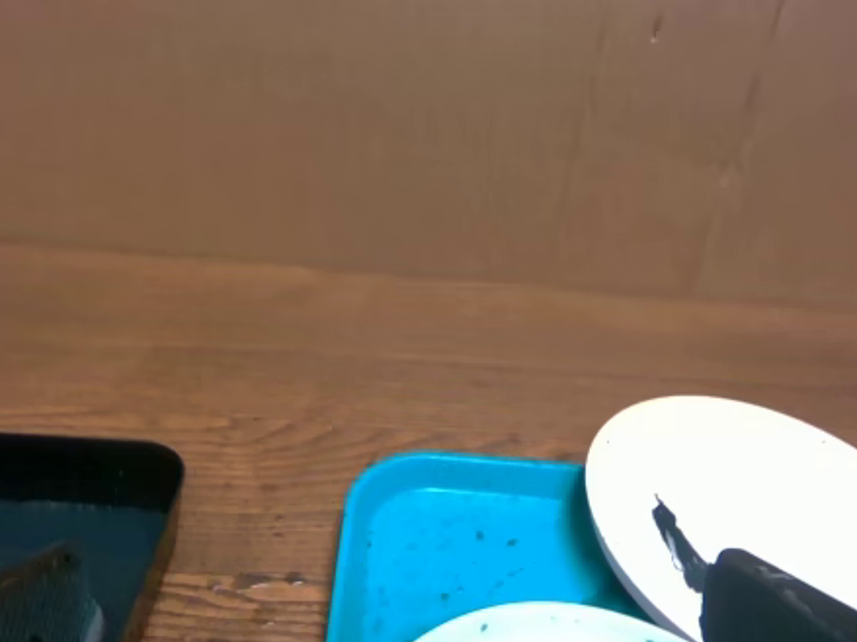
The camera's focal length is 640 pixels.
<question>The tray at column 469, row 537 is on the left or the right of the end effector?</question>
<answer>right</answer>
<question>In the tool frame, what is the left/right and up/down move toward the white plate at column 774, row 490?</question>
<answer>right: 21 cm / down: 15 cm</answer>
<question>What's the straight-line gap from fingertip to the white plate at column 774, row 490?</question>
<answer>34 cm</answer>
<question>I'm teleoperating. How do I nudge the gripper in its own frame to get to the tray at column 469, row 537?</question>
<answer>right: 4 cm / down: 15 cm / forward: 18 cm</answer>
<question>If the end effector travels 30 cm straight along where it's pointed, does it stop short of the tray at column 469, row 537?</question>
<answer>no</answer>
